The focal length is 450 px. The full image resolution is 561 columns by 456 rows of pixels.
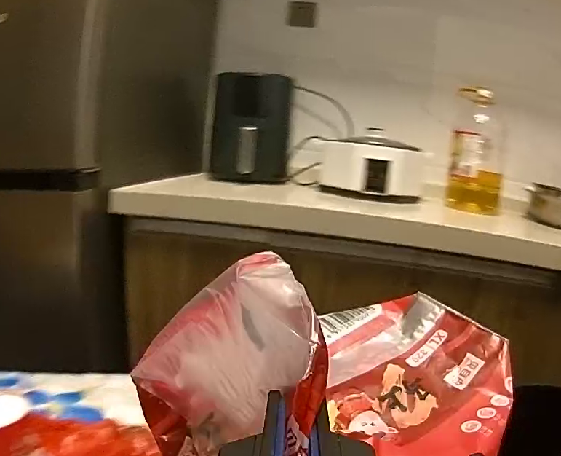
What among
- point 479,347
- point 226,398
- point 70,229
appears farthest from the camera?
point 70,229

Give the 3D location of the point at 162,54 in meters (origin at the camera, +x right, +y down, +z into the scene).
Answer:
(-0.293, -0.442, 1.030)

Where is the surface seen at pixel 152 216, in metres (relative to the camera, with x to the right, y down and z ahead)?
(-0.263, -0.028, 0.893)

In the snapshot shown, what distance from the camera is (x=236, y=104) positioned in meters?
1.141

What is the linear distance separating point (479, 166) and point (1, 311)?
1.230 meters

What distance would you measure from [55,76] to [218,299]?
81.2 cm

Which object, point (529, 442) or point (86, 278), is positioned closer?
point (529, 442)

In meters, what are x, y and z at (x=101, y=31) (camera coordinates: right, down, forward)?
(-0.346, -0.394, 0.760)

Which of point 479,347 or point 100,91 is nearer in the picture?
point 479,347

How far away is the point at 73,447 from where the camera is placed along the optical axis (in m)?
0.255

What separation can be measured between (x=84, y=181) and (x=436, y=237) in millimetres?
677

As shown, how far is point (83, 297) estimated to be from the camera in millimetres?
833

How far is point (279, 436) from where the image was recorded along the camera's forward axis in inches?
3.66

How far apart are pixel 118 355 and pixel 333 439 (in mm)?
990

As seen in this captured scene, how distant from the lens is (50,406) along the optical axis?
381 mm

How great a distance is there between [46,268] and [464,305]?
85.0 cm

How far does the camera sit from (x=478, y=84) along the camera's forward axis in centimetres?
124.3

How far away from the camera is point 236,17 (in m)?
1.343

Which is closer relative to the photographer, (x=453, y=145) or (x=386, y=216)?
(x=386, y=216)

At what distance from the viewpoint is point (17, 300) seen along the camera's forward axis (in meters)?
0.858

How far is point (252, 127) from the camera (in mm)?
1124

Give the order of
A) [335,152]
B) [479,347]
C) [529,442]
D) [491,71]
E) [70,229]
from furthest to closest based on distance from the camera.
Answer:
1. [491,71]
2. [335,152]
3. [70,229]
4. [529,442]
5. [479,347]

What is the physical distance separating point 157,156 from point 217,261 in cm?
36.5
